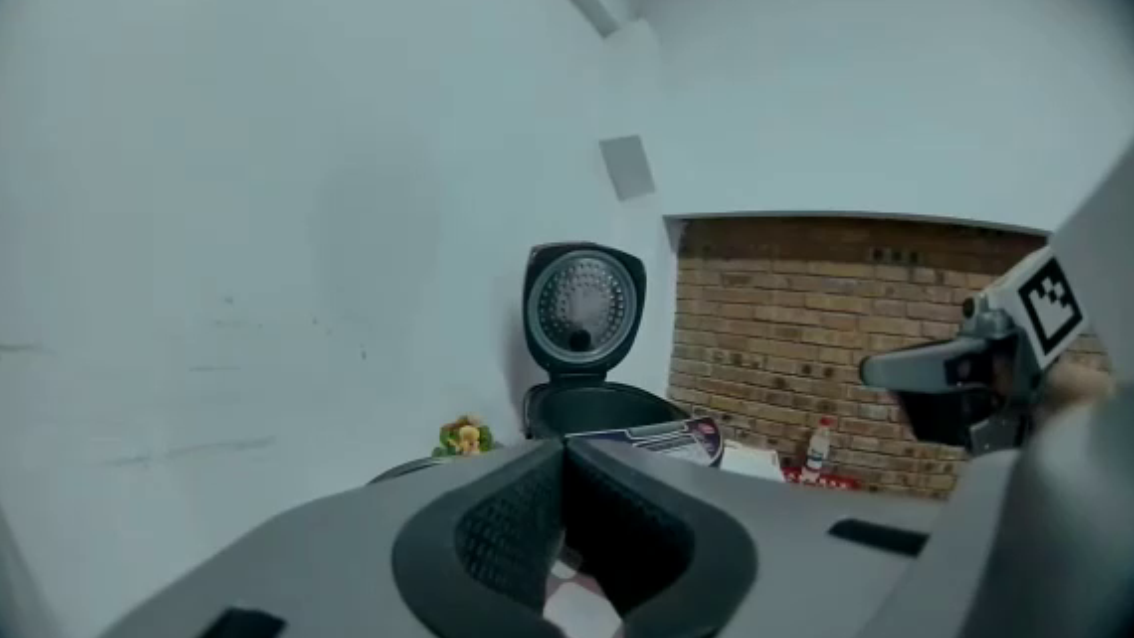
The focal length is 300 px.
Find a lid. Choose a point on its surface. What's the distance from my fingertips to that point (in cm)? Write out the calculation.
Where the fingertips would meet: at (582, 438), depth ≈ 11.0 cm
Lid: at (581, 293), depth ≈ 60.0 cm
Ahead = object depth - fingertip depth = 60.0 - 11.0 = 49.0 cm
Right of the fingertips ≈ 3.3 cm
Down from the fingertips ≈ -6.8 cm
Distance = sqrt(ahead^2 + right^2 + down^2) = sqrt(49.0^2 + 3.3^2 + (-6.8)^2) = 49.6 cm
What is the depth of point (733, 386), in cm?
100.6
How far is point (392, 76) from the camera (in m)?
0.407
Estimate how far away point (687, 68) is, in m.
0.909
